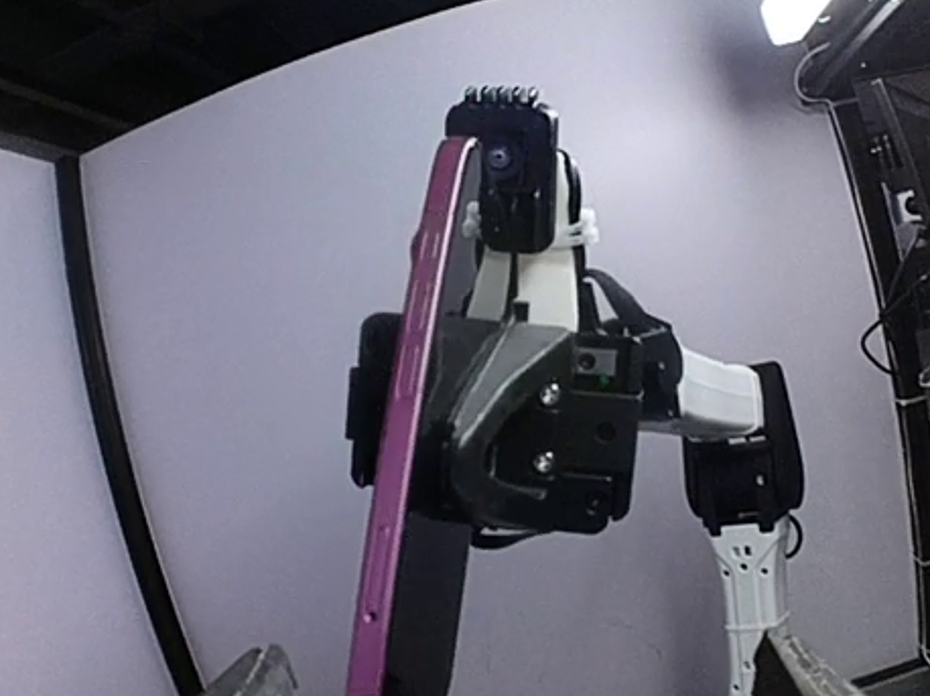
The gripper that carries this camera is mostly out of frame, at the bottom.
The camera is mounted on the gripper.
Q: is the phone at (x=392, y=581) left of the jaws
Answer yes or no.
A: Yes
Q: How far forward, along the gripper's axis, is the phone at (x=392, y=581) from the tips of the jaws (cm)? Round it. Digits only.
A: 4
